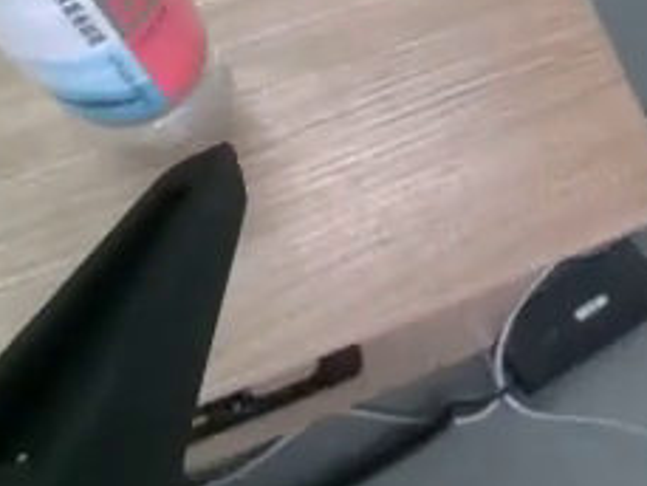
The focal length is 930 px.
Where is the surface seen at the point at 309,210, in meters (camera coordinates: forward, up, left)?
(0.378, 0.013, 0.003)

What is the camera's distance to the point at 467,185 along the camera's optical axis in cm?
37.6

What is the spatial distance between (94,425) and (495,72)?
1.063 ft

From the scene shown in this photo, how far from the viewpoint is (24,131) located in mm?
392

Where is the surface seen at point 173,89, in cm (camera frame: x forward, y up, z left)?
(32.7, 5.2, 4.8)

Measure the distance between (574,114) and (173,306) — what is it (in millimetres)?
305

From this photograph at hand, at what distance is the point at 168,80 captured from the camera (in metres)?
0.32

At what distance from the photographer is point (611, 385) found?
3.574 ft

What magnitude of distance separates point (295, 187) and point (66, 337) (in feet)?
0.94

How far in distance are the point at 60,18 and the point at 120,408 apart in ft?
0.62

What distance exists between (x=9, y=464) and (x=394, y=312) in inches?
11.42

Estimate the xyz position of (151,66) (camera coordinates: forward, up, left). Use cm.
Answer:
(30.3, 5.5, 5.1)

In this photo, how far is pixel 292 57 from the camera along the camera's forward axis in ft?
1.28

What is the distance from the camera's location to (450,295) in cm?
36.7

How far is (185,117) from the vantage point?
0.36m

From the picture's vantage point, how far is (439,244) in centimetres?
37.1

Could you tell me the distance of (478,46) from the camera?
38.7 centimetres
